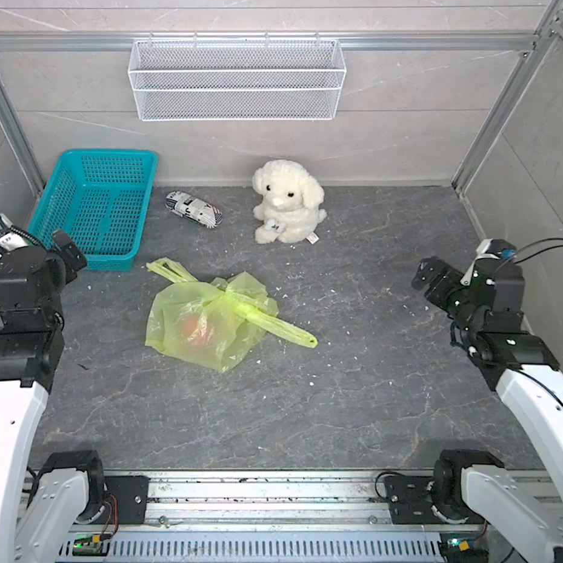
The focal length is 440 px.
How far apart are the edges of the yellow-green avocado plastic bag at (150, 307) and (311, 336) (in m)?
0.32
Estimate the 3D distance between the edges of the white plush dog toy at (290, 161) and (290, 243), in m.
0.22
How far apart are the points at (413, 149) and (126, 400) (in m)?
0.93
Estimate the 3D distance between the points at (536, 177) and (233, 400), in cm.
83.6
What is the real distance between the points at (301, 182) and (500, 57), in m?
0.52
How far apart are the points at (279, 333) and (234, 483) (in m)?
0.28
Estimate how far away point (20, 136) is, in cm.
111.8
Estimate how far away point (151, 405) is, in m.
0.86
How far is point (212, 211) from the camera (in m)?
1.13
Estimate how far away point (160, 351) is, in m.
0.81
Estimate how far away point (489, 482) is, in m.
0.61
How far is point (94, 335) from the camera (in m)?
0.96
